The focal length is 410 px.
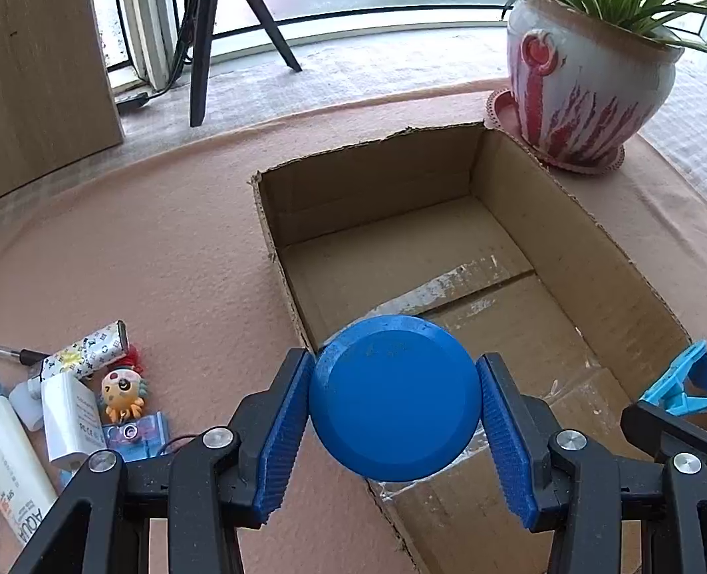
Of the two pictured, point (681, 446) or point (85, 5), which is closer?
point (681, 446)

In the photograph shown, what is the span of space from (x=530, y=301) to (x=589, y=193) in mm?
147

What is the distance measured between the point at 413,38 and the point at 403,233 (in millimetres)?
380

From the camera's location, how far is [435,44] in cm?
48.2

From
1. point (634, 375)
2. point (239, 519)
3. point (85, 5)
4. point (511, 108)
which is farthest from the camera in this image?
point (511, 108)

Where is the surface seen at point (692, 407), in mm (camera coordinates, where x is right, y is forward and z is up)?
(129, 113, -51)

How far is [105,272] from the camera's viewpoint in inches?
10.04

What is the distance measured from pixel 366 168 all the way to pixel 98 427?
219mm

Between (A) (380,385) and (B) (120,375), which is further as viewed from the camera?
(B) (120,375)

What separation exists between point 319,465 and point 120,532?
145 millimetres

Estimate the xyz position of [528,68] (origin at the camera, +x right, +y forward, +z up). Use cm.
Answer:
(13.8, 27.1, 17.3)

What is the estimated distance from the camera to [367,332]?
0.379ft

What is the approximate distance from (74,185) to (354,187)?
0.275m

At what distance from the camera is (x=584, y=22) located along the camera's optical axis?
208 millimetres

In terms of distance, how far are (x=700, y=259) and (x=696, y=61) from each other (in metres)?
0.878

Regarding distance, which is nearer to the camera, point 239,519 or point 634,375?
point 239,519

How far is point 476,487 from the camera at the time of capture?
7.02 inches

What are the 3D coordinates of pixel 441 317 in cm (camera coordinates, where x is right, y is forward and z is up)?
(5.1, 23.7, -1.8)

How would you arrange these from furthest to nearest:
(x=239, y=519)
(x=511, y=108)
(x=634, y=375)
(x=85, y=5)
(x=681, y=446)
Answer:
1. (x=511, y=108)
2. (x=85, y=5)
3. (x=634, y=375)
4. (x=681, y=446)
5. (x=239, y=519)

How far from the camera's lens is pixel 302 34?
0.460 metres

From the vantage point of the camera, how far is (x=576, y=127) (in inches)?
10.95

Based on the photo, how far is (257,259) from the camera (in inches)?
10.41

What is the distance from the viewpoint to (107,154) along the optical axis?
1.104 feet
